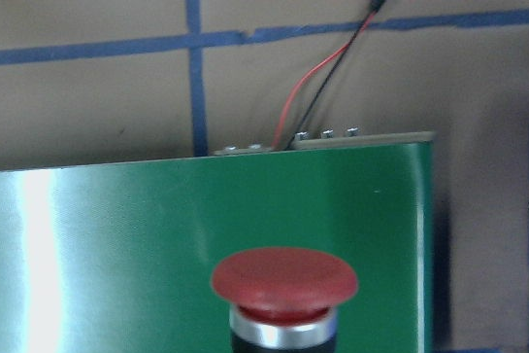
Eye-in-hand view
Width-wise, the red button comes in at 4.3 cm.
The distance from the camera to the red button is 12.6 cm.
